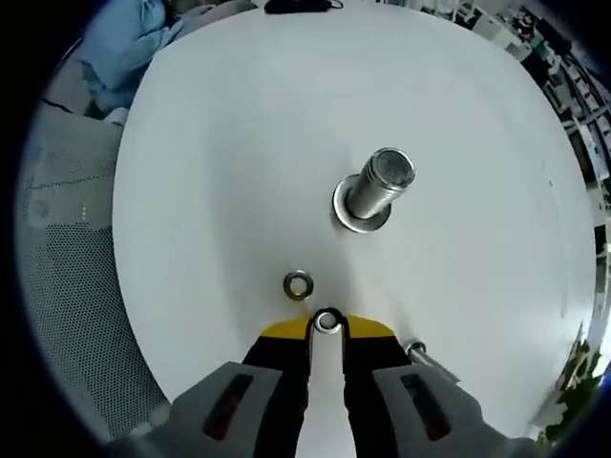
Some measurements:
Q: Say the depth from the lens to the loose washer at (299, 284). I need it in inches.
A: 4.9 in
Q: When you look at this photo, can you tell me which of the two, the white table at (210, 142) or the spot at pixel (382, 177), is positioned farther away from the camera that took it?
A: The white table at (210, 142)
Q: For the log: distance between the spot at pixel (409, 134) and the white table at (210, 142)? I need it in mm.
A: 165 mm
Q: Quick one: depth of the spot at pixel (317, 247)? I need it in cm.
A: 12.8 cm
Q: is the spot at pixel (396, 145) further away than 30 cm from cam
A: No
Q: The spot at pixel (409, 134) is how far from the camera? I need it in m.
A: 0.145 m
